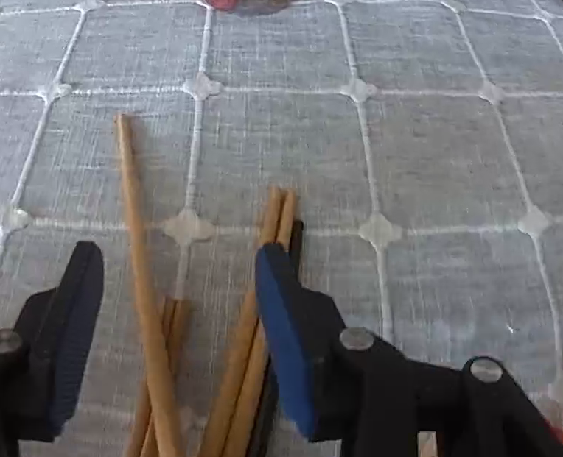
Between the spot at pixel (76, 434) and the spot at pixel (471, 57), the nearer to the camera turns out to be the spot at pixel (76, 434).
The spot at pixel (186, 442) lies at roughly 0.129 metres from the camera.
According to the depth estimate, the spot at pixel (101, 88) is 0.191 metres from the camera.
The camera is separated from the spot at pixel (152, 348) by 0.132 metres.
